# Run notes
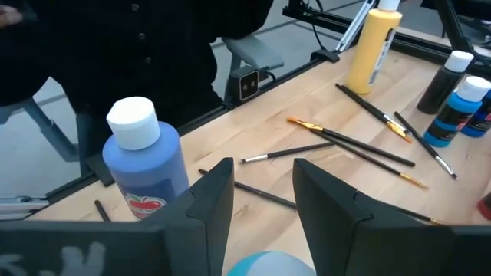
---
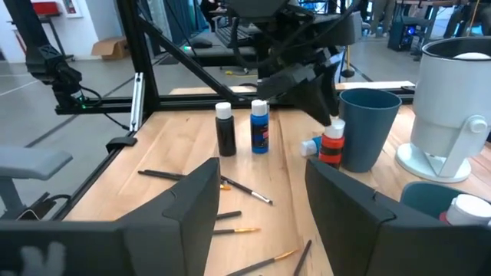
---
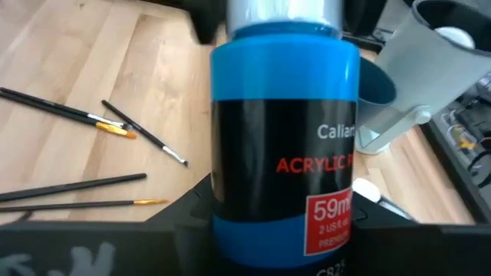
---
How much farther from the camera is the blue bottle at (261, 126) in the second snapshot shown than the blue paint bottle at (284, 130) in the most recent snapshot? 38.8 cm
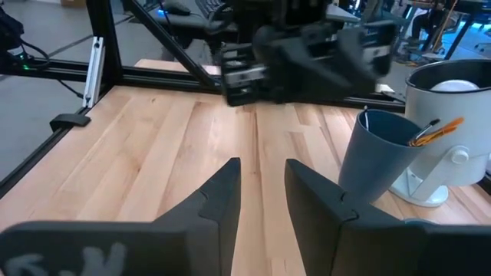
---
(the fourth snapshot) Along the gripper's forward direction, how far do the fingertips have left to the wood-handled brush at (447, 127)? 17.7 cm
